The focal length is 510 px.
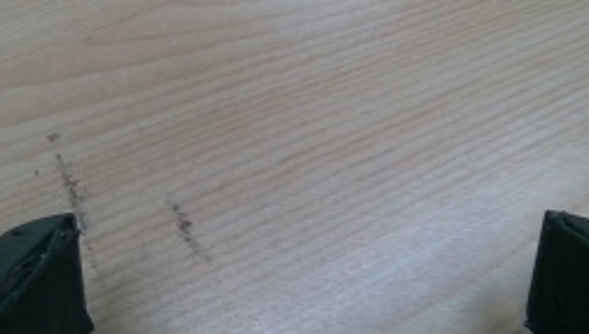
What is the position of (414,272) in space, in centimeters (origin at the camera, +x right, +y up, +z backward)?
(2.5, -2.3, -10.9)

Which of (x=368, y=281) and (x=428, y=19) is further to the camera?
(x=428, y=19)

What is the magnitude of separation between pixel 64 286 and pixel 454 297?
0.077 metres

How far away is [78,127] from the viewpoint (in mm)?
124

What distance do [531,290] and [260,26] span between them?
0.093m

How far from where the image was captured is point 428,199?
11.8cm

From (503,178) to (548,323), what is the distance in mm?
38

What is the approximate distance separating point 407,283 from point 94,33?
0.346ft

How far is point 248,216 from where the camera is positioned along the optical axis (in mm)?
114

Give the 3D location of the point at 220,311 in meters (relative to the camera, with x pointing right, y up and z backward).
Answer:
(-0.015, -0.030, -0.103)

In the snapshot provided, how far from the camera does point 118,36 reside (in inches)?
5.47

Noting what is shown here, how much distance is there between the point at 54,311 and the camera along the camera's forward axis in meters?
0.076

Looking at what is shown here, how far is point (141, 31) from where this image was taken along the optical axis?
14.0cm

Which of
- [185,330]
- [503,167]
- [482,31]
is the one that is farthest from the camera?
[482,31]

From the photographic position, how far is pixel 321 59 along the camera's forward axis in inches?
5.40

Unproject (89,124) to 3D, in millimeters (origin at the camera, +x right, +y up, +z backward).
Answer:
(-51, 11, -124)

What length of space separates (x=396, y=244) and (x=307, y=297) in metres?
0.023

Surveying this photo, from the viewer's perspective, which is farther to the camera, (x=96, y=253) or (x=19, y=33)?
(x=19, y=33)

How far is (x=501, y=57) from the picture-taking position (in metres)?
0.139

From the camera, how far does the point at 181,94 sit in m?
0.130

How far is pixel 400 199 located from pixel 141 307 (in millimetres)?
62

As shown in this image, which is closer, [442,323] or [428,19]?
[442,323]

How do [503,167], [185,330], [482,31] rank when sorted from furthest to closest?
[482,31]
[503,167]
[185,330]
